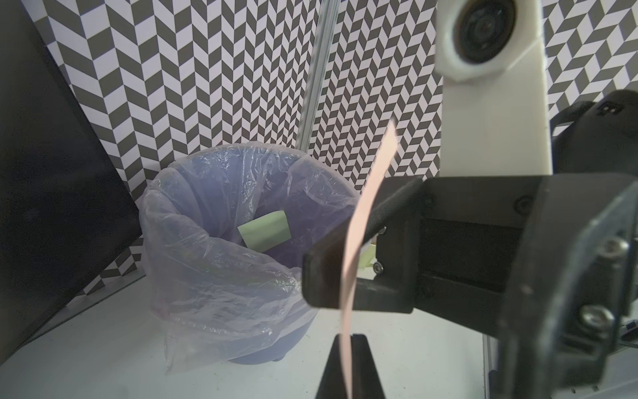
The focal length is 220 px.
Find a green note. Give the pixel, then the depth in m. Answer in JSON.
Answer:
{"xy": [265, 233], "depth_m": 0.366}

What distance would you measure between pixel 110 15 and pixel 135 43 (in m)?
0.03

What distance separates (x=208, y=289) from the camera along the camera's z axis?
0.21 m

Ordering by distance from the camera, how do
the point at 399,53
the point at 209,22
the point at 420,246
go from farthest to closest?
the point at 399,53, the point at 209,22, the point at 420,246

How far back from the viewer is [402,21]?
20.27 inches

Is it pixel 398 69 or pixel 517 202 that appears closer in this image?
pixel 517 202

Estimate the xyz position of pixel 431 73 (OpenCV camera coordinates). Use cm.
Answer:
(23.7, -30.3, 53.4)

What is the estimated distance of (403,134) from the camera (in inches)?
24.31

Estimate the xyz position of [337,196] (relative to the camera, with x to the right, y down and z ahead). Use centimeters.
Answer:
(0.8, -1.8, 34.8)

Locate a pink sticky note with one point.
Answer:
(363,225)

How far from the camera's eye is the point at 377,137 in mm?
652

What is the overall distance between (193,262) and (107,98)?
0.958 ft

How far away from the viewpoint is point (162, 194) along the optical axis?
228 mm

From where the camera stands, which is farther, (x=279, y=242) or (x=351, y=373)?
(x=279, y=242)

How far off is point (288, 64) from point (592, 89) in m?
0.64

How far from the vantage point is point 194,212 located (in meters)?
0.31

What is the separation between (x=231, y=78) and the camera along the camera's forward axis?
45.7cm

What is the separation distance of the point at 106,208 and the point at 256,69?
398mm

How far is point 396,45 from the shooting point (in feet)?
1.77
